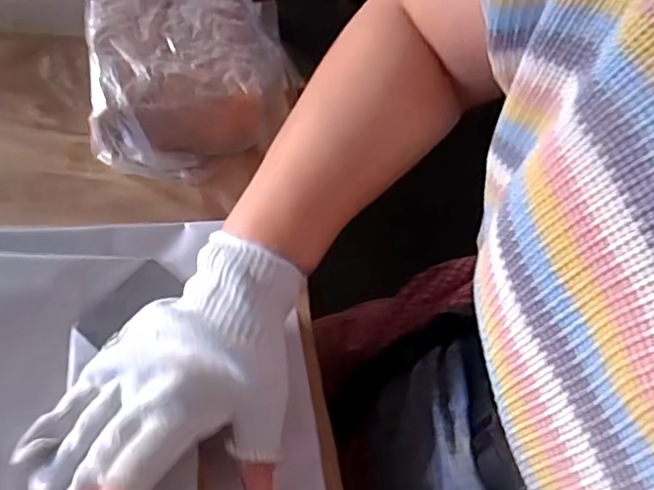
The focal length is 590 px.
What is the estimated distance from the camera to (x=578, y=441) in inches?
9.74

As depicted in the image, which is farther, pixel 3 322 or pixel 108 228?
pixel 108 228

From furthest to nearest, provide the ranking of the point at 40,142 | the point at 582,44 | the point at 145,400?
the point at 40,142 > the point at 145,400 > the point at 582,44

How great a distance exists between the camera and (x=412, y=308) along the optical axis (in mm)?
481

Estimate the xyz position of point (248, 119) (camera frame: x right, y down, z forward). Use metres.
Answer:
(-0.058, -0.091, 0.428)

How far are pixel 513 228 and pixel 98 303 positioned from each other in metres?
0.246

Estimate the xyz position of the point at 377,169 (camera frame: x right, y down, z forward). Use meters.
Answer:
(0.026, -0.044, 0.361)

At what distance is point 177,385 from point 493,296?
0.156 meters

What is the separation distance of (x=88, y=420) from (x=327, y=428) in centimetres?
14.4

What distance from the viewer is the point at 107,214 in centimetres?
39.7

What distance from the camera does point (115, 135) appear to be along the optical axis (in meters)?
0.402

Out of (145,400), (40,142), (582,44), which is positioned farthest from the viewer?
(40,142)

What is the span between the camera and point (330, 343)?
0.516 meters

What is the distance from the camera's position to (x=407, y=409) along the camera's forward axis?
0.370 metres

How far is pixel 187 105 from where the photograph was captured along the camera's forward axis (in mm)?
397

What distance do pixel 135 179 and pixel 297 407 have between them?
0.198 meters

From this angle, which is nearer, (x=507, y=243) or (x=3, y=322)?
(x=507, y=243)

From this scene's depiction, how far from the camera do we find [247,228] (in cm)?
34.1

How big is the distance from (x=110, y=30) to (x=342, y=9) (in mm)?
1278

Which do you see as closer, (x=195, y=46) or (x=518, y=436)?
(x=518, y=436)

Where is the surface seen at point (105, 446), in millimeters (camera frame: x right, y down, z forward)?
(-114, 105, 286)

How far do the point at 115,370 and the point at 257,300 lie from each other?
0.088m

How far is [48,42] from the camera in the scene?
18.76 inches
